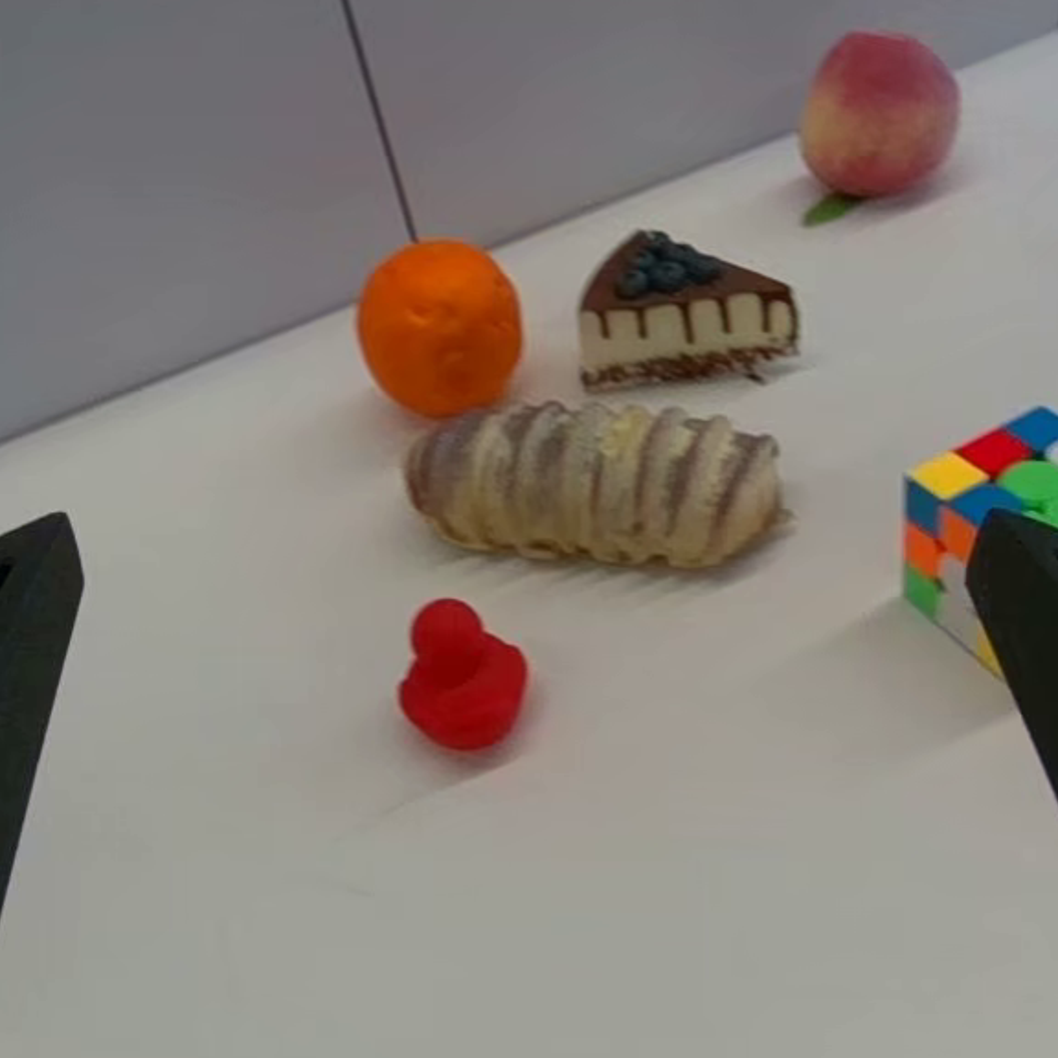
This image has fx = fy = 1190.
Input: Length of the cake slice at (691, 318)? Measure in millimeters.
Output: I'd put the cake slice at (691, 318) at 89 millimeters.
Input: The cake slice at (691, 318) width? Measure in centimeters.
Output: 5.9 centimeters
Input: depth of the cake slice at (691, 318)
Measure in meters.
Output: That's 0.509 meters.
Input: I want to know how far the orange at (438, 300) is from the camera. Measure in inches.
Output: The depth is 20.1 inches.
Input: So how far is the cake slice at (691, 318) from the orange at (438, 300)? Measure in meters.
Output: Estimated: 0.109 meters.
